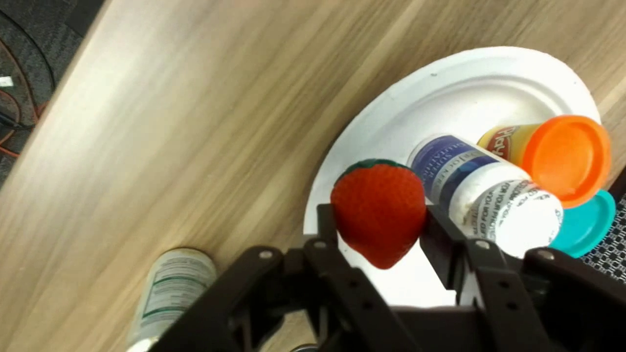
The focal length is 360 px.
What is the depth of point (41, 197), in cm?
19.9
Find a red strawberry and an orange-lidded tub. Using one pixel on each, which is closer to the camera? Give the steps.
Red strawberry: pixel (379, 208), depth: about 14.9 cm
Orange-lidded tub: pixel (567, 159), depth: about 19.7 cm
Depths: 14.9 < 19.7
Answer: red strawberry
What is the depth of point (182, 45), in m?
0.18
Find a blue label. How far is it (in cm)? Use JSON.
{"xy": [445, 164], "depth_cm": 20.1}
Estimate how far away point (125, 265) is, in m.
0.23
